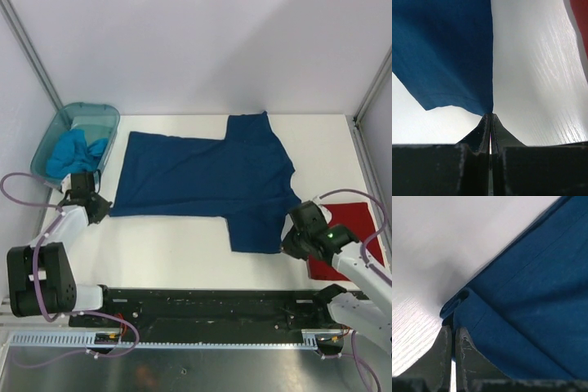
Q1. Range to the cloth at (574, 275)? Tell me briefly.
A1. I'd say 8.6 inches.

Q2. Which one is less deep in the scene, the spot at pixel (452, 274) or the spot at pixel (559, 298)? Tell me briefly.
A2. Going with the spot at pixel (452, 274).

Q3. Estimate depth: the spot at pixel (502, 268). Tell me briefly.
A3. 7.5 inches from the camera.

